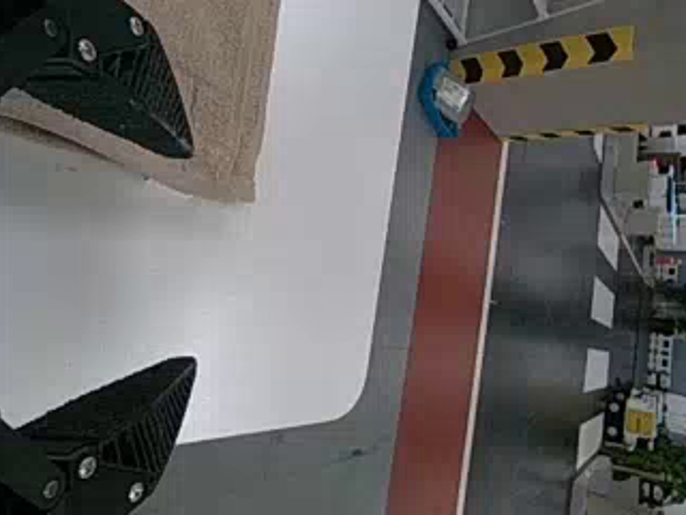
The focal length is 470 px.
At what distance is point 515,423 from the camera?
11.462 feet

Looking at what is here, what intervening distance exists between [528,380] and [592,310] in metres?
2.859

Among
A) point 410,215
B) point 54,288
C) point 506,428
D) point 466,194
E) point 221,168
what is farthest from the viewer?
point 506,428

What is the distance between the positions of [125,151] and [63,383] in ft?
0.387

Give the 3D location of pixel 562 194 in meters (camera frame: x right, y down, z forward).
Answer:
(2.070, -0.596, 4.248)

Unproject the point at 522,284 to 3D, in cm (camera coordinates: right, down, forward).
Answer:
(135.0, 20.1, 342.7)

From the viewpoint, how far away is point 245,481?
1372 millimetres

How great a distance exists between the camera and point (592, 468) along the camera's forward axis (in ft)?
20.425

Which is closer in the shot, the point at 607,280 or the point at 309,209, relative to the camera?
the point at 309,209

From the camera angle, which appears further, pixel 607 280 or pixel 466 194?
pixel 607 280

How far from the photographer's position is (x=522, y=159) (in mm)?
3254

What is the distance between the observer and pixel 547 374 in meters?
4.185

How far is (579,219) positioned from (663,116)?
297.1 cm

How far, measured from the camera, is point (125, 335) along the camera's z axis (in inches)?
9.95

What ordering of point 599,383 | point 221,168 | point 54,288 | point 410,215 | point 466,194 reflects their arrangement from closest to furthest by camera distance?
point 54,288, point 221,168, point 410,215, point 466,194, point 599,383

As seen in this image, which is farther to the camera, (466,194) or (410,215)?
(466,194)

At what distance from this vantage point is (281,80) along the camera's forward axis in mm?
330

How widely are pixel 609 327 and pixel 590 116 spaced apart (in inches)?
234.56

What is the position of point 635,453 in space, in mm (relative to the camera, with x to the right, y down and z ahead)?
(4610, 3094, 7014)

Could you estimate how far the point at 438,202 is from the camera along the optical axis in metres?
2.255

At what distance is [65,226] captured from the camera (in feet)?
0.752

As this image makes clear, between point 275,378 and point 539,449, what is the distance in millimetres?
4492

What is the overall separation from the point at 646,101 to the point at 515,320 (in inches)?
68.46
